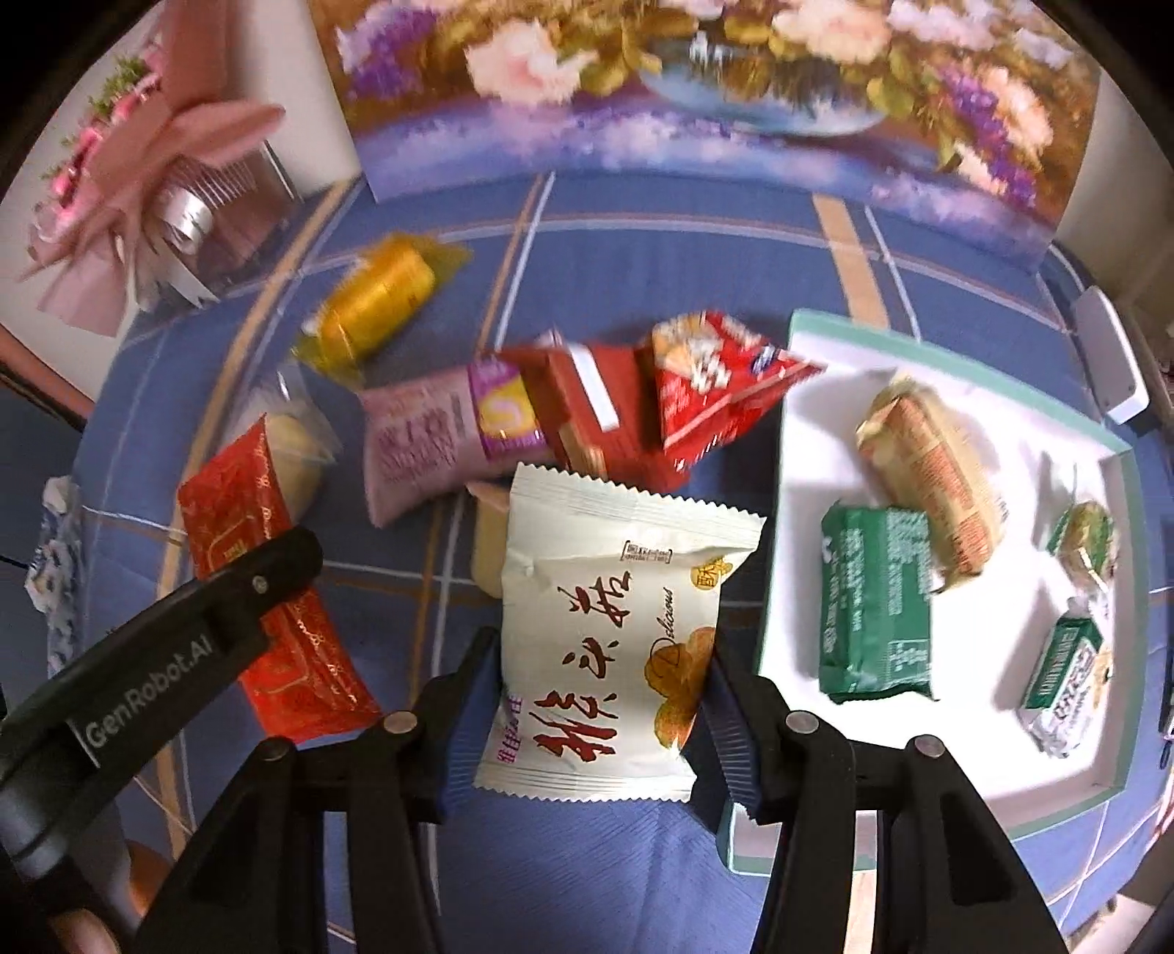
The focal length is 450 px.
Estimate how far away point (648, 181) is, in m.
0.253
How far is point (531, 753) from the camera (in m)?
0.103
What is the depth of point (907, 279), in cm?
21.1
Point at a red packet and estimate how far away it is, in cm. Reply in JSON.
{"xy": [719, 376], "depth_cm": 15.5}
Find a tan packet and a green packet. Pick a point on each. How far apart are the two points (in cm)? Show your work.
Tan packet: pixel (613, 577), depth ~ 10.6 cm
Green packet: pixel (874, 641), depth ~ 13.6 cm
Offset in the image plane ~ 10.2 cm
Depth offset = 13.6 - 10.6 = 3.0 cm
Distance = sqrt(offset in the image plane**2 + depth offset**2) = sqrt(10.2**2 + 3.0**2) = 10.6 cm
